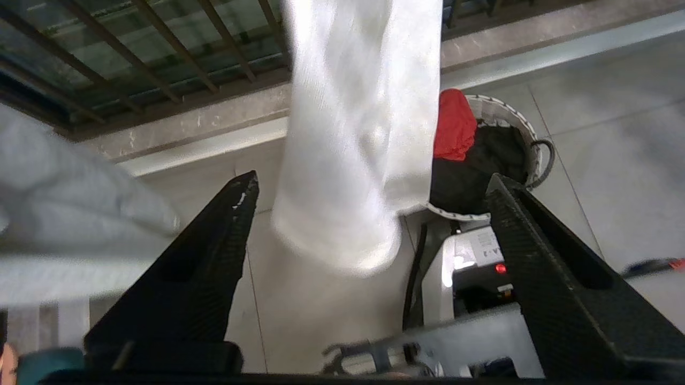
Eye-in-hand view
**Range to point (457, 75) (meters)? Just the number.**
1.133

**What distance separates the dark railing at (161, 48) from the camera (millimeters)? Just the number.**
942

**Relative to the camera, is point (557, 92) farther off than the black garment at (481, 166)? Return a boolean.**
true

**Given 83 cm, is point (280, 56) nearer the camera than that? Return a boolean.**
false

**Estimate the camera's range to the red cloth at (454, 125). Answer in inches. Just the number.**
36.4

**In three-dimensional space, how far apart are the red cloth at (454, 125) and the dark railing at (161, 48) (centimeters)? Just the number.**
82.2

